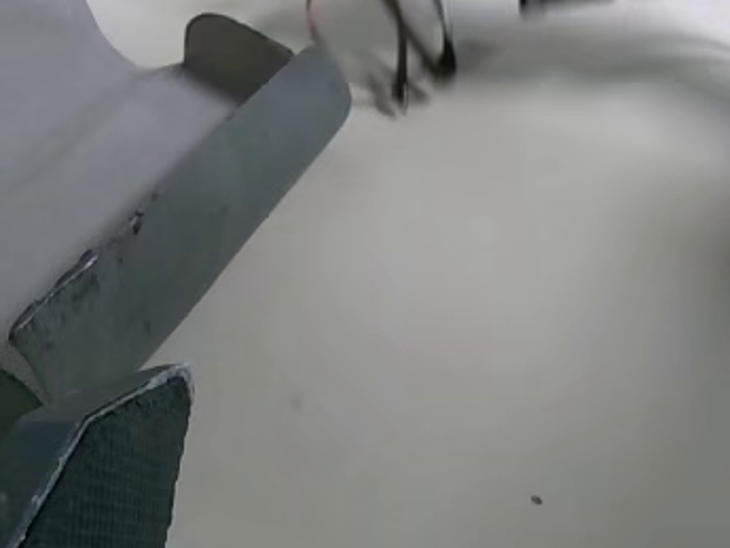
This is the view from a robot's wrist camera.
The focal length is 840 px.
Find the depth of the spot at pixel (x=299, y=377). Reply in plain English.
The spot at pixel (x=299, y=377) sits about 19.7 centimetres away.

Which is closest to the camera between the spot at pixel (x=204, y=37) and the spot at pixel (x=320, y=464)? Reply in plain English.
The spot at pixel (x=320, y=464) is closest.

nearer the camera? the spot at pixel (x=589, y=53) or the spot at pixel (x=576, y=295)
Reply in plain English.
The closer one is the spot at pixel (x=576, y=295).

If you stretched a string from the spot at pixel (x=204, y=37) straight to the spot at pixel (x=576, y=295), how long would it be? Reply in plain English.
It comes to 13.7 centimetres.

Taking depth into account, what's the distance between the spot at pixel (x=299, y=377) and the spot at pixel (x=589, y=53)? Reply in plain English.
I'd say 22.5 centimetres.

